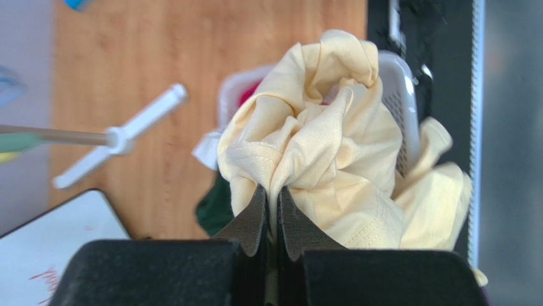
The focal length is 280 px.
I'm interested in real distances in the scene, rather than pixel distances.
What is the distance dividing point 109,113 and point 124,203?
19.6cm

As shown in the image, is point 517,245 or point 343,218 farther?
point 517,245

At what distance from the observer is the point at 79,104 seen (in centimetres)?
61.6

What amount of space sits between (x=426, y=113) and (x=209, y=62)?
394 mm

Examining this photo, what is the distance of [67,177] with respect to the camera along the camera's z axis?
59.6 centimetres

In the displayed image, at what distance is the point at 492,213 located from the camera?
40.1 centimetres

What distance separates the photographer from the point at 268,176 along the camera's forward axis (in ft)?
0.43

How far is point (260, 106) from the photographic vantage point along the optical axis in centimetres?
16.0

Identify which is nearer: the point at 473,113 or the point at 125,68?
the point at 473,113

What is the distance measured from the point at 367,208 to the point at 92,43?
70.2 centimetres

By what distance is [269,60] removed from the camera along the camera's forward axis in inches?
19.59

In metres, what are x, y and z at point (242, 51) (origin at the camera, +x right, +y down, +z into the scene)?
(-0.062, -0.194, 0.512)

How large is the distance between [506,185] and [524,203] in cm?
3.2

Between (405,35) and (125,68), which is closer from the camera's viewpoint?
(405,35)

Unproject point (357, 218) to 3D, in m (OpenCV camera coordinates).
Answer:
(0.045, 0.035, 0.153)

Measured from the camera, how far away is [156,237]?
1.832ft

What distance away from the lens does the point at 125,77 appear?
1.912 feet

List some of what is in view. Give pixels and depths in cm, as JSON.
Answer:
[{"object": "t-shirt", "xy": [332, 146], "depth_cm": 14.1}]
